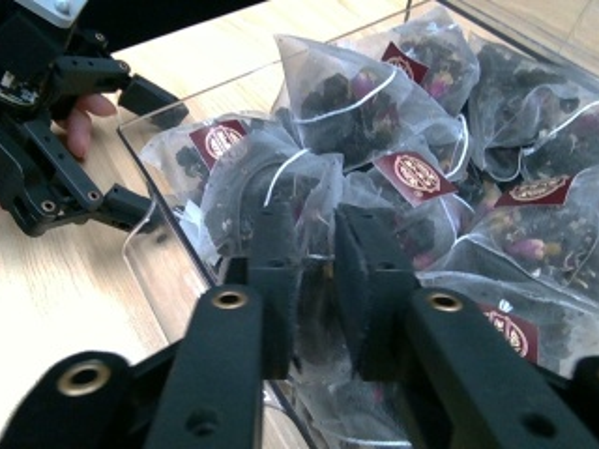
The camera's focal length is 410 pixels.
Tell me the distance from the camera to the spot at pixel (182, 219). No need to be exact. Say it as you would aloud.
Thirteen centimetres.
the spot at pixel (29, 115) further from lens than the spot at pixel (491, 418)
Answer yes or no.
Yes.
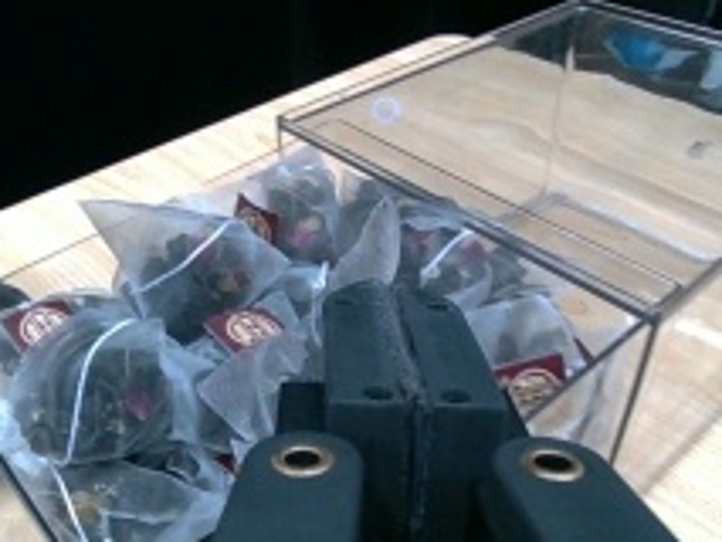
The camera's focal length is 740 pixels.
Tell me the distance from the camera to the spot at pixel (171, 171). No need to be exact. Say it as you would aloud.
Forty-six centimetres.
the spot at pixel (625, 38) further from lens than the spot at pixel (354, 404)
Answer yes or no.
Yes.
